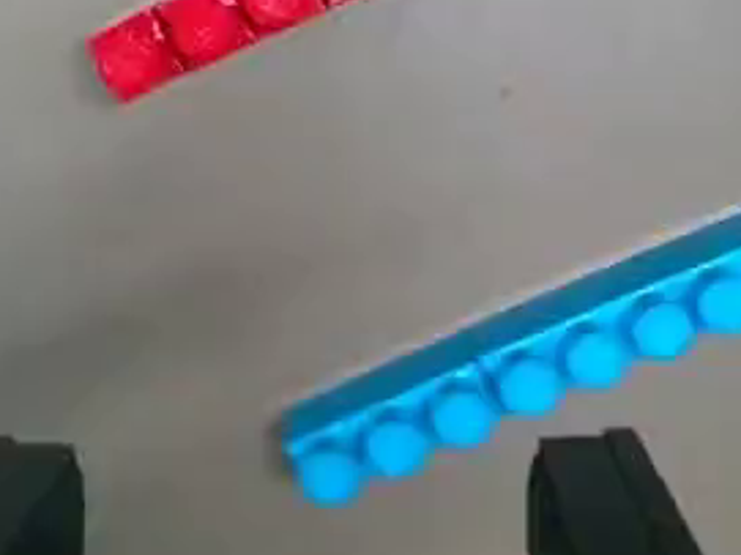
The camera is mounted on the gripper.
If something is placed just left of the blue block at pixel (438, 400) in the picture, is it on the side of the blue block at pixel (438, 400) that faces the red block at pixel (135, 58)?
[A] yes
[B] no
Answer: [A]
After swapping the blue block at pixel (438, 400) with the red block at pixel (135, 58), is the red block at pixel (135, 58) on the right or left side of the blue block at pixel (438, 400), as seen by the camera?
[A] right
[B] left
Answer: [A]
